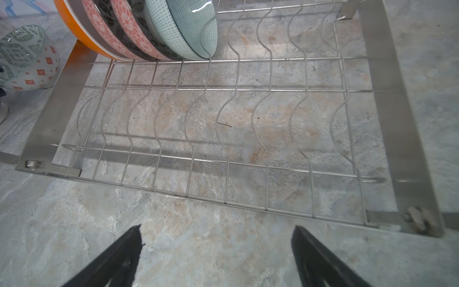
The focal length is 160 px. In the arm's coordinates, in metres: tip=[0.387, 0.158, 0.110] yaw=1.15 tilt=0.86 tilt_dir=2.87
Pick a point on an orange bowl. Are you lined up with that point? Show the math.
Orange bowl: at (86, 34)
Spot straight below the gripper: (229, 224)
Offset right in the picture ≈ -0.142 m
Offset up in the picture ≈ 0.184 m
Picture right, in the arm's axes = (cos(yaw), sin(yaw)) = (cos(1.15), sin(1.15)) = (0.408, 0.913)
Picture up, in the arm's axes = (-sin(yaw), cos(yaw)) = (-0.913, 0.408)
Move = offset right × picture right + offset up × picture up = -0.142 × (0.408, 0.913) + 0.184 × (-0.913, 0.408) = (-0.226, -0.055) m
Target = tip + move = (0.387, 0.158) + (-0.226, -0.055) = (0.161, 0.103) m
Length of the move = √((-0.226)² + (-0.055)²) = 0.233 m
Lined up (within 0.02 m)? 0.233 ≥ 0.02, so no
